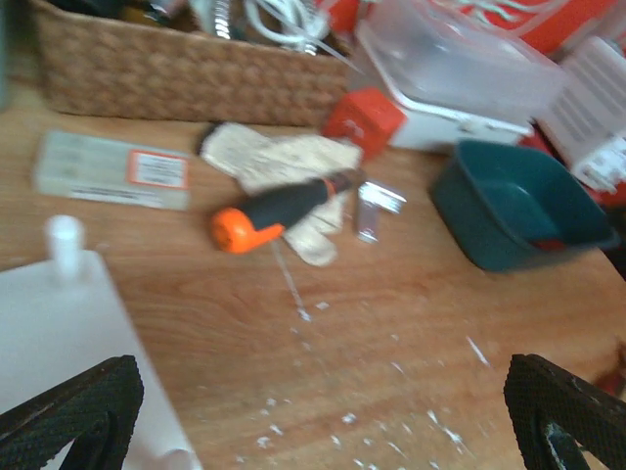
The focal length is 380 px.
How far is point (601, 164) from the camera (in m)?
0.570
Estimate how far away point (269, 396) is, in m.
0.246
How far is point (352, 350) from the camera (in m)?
0.293
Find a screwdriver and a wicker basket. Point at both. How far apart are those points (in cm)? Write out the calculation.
Screwdriver: pixel (242, 227), depth ≈ 26.5 cm
Wicker basket: pixel (108, 68), depth ≈ 28.1 cm
Gap in the image plane ≈ 15.8 cm
Depth gap = 28.1 - 26.5 = 1.6 cm
Straight-line distance = √(gap in the image plane² + depth gap²) = √(15.8² + 1.6²) = 15.9 cm
